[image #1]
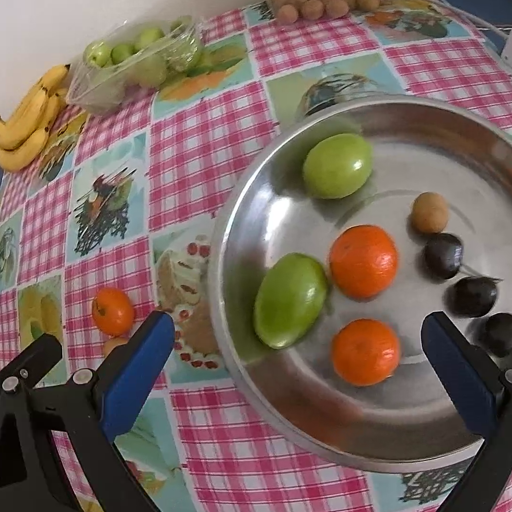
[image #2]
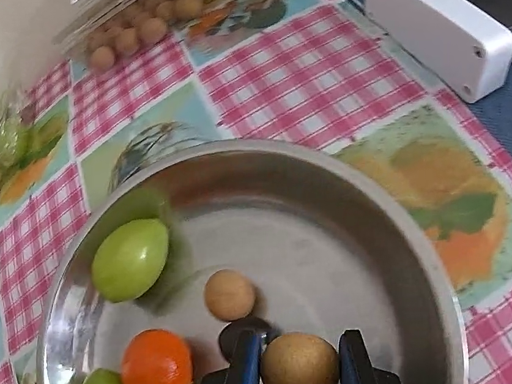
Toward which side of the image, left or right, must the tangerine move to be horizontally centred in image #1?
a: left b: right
a: left

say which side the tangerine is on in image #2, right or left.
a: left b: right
a: left

